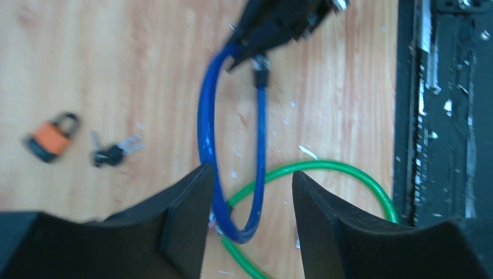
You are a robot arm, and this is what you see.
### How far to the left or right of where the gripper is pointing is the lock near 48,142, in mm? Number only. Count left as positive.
+282

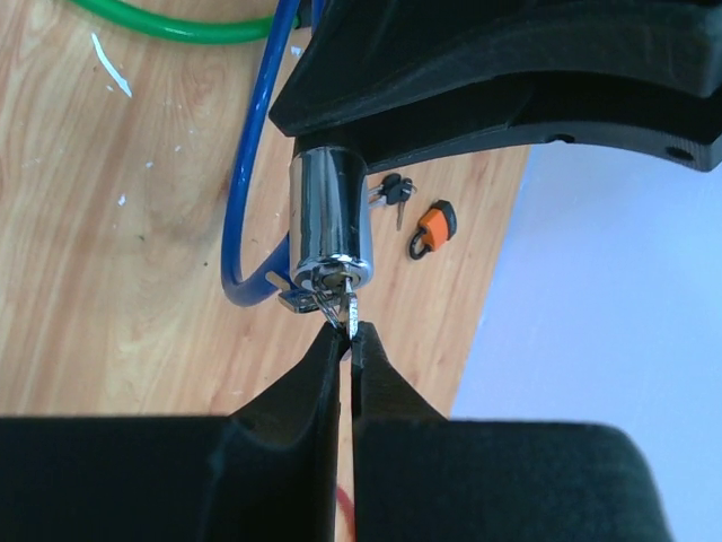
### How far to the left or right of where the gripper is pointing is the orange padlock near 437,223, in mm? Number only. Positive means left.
-77

